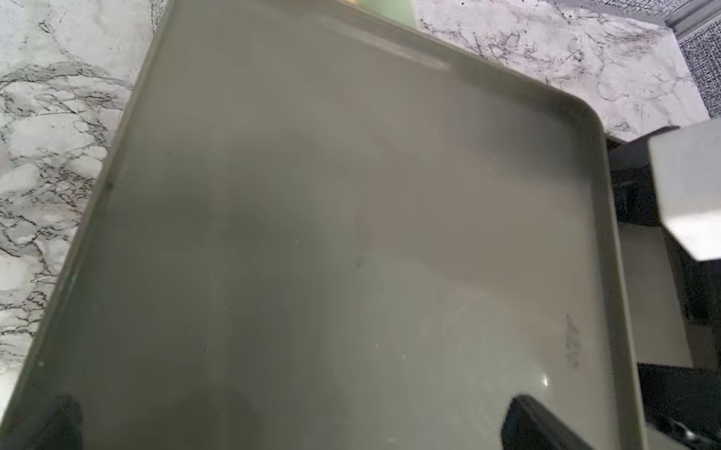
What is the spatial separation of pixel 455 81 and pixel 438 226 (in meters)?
0.06

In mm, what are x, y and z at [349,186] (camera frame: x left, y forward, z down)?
(5, 158, -13)

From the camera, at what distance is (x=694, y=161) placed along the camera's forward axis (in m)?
0.14

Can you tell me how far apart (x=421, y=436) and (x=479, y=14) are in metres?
0.52

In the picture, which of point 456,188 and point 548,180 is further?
point 548,180

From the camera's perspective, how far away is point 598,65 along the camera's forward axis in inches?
24.31

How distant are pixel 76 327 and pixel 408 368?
10.2 centimetres

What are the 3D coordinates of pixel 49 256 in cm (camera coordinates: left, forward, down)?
(21.7, 27.3, 2.2)

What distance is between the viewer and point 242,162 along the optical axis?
141 mm

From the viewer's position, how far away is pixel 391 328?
154 millimetres

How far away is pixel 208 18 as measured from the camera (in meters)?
0.15

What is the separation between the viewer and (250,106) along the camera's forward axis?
14.7cm

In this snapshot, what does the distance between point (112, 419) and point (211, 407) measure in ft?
0.09

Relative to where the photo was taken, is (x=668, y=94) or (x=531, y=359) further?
(x=668, y=94)

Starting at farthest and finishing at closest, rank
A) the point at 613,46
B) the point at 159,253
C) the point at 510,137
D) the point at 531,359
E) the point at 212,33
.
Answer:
the point at 613,46, the point at 510,137, the point at 531,359, the point at 212,33, the point at 159,253

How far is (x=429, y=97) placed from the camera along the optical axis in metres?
0.18

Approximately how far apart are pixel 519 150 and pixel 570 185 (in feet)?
0.09

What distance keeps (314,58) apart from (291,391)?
0.365 feet

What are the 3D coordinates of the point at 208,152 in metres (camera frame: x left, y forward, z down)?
(0.051, 0.136, -0.023)

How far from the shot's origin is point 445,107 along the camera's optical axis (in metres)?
0.19

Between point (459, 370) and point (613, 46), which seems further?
point (613, 46)

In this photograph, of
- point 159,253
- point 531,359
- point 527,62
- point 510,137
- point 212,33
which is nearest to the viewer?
point 159,253

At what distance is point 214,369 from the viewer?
0.12 meters
